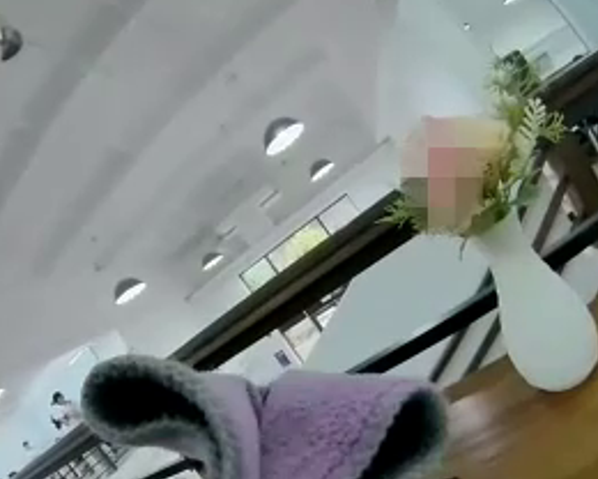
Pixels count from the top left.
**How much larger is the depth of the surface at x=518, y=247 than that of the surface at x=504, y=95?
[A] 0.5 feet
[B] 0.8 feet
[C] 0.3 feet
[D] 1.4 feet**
[C]

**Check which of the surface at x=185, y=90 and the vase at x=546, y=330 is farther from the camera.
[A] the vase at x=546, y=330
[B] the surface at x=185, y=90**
[B]

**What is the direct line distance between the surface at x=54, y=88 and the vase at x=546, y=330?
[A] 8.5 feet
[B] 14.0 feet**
[B]

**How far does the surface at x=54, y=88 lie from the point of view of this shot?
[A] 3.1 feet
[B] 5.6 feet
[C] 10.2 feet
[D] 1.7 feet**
[C]

